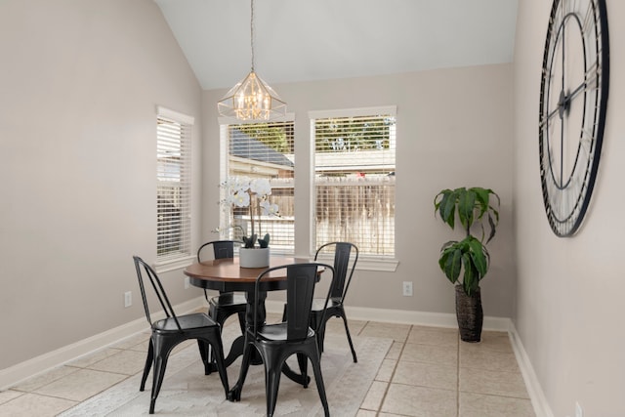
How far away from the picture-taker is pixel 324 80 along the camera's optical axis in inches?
191

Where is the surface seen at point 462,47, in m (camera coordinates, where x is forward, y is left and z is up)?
(4.27, -1.35, 1.45)

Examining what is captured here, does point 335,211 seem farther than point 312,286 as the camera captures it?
Yes

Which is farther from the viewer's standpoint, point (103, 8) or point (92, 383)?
point (103, 8)

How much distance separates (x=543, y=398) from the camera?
2551 millimetres

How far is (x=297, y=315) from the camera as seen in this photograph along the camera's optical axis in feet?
8.30

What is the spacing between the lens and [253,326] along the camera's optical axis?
2.76 meters

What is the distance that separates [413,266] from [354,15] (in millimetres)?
2389

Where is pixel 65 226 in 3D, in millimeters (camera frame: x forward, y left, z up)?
(3496, 1818, -130)

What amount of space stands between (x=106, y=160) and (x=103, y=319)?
1.30 metres

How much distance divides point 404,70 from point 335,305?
246 centimetres

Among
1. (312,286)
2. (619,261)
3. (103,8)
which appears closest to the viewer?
(619,261)

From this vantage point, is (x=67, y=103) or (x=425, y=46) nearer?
(x=67, y=103)

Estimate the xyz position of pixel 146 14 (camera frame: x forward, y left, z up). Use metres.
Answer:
(4.37, 1.52, 1.79)

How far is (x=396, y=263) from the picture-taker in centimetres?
462

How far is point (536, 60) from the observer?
293 centimetres

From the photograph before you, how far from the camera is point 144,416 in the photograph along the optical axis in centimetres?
260

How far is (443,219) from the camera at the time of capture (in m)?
4.09

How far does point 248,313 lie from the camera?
299cm

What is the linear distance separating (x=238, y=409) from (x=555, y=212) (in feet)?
6.50

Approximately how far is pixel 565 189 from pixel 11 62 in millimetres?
3315

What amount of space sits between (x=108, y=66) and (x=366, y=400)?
10.6 feet

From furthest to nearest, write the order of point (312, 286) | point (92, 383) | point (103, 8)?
1. point (103, 8)
2. point (92, 383)
3. point (312, 286)
